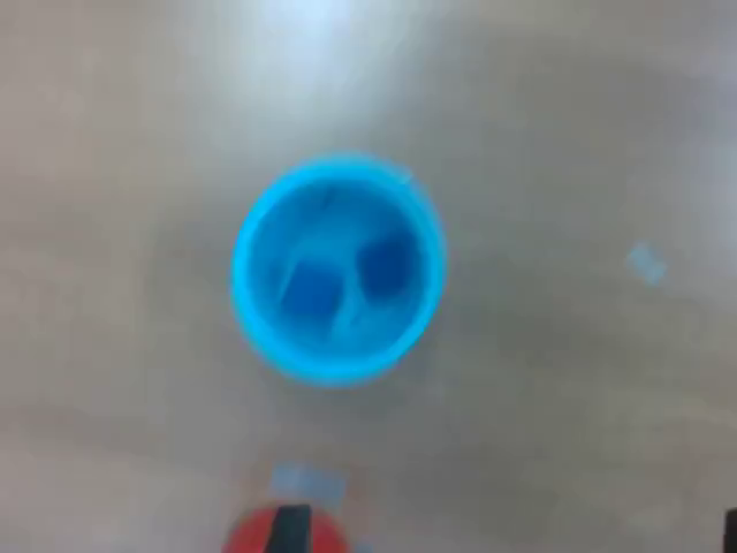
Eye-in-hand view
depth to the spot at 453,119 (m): 0.391
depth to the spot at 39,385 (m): 0.414
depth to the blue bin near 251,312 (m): 0.347
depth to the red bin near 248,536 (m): 0.391
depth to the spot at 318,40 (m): 0.385
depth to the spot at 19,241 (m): 0.402
